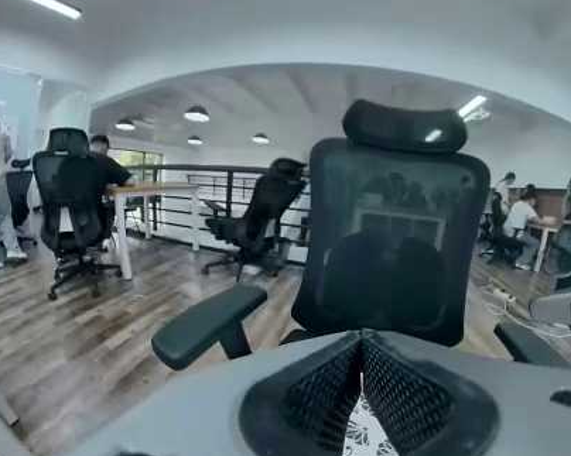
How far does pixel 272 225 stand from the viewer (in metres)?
1.709

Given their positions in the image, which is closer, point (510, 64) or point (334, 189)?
point (334, 189)

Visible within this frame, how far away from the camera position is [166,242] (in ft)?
9.109

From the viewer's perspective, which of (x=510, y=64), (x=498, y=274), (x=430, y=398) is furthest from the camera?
(x=498, y=274)

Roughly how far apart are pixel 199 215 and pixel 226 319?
91.07 inches

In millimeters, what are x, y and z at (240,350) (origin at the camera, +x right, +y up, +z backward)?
(-100, -247, -416)

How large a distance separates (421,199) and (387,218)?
0.344 feet

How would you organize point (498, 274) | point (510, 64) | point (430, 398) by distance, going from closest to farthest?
point (430, 398), point (510, 64), point (498, 274)

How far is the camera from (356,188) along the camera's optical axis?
0.541 meters

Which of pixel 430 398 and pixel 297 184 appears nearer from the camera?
pixel 430 398

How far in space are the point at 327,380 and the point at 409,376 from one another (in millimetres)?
34

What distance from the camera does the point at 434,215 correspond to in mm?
454

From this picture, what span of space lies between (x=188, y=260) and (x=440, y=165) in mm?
2314

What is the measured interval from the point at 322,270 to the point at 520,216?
3.360 meters

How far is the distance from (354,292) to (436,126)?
0.520 m

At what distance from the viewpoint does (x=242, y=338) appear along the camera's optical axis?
42.4 centimetres

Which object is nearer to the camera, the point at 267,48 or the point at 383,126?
the point at 383,126

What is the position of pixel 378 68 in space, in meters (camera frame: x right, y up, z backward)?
(0.799, 1.579, -1.647)

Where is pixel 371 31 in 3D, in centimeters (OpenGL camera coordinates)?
(69.6, 196.6, -154.0)

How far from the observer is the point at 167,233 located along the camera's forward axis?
281.8cm

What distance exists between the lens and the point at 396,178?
1.651 feet

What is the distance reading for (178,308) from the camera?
1412 mm

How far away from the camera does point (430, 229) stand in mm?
456
